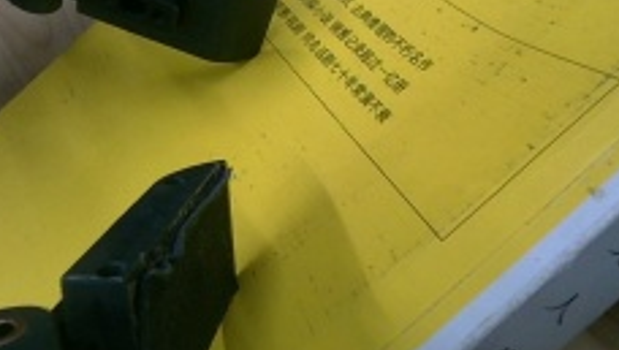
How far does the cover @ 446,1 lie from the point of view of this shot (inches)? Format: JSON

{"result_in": 4.5}

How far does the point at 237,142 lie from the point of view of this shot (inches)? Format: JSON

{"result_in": 5.0}

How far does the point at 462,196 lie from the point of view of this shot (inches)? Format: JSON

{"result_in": 3.4}

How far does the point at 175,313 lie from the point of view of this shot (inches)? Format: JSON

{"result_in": 3.0}

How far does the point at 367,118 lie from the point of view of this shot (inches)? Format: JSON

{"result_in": 4.2}

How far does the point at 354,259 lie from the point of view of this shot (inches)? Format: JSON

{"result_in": 3.6}

